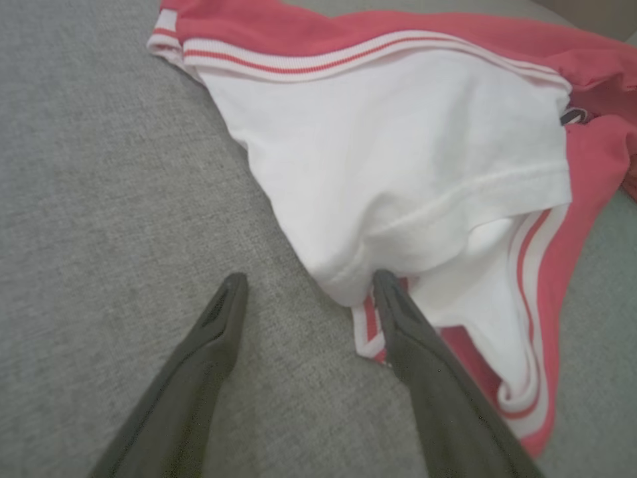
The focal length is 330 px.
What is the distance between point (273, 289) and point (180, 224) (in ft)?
0.121

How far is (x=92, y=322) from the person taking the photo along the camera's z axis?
0.083 meters

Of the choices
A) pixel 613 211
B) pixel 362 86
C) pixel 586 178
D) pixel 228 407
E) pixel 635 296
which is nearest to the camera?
pixel 228 407

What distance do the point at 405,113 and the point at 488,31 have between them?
0.088m

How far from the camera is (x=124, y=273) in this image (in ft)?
0.300

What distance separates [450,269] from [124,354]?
0.099 metres

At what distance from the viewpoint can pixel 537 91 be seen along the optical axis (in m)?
0.126

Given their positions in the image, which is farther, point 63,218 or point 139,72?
point 139,72

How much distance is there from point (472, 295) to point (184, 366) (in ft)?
0.291

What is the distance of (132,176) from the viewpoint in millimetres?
107

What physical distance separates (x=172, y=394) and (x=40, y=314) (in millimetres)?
48

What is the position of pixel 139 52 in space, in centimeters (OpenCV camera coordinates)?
(-7.7, -8.1, 13.8)

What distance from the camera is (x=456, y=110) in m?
0.110

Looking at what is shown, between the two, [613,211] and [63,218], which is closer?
[63,218]

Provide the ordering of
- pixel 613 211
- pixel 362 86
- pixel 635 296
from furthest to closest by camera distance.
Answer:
1. pixel 613 211
2. pixel 635 296
3. pixel 362 86

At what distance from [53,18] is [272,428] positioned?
187 millimetres

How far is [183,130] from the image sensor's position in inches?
4.85

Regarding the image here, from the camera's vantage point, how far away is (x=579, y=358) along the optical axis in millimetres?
139

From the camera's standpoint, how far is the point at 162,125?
0.121 m

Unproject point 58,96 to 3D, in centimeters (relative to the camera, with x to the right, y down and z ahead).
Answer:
(-9.5, -5.2, 11.4)

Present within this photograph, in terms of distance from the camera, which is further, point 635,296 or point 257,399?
point 635,296

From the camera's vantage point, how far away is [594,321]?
15.3cm

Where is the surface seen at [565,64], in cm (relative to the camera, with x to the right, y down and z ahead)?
(11.5, -8.1, 15.2)
